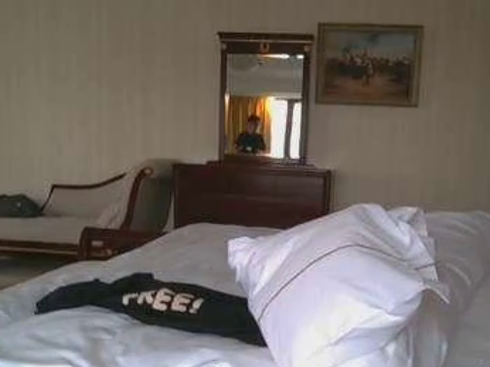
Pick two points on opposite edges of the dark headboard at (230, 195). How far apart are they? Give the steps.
Actual span ≈ 112.8 cm
Edges: (174, 195), (330, 195)
Span in pixels = 330 - 174 = 156 px
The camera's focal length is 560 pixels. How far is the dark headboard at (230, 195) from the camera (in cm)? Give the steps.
Distance from the camera = focal length × actual span / span in pixels = 560 × 112.8 / 156 = 404.9 cm
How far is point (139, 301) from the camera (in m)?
1.114
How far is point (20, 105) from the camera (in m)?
4.473
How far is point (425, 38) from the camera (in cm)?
413.8
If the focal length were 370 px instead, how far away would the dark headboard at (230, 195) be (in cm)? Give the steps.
Distance from the camera = focal length × actual span / span in pixels = 370 × 112.8 / 156 = 267.5 cm
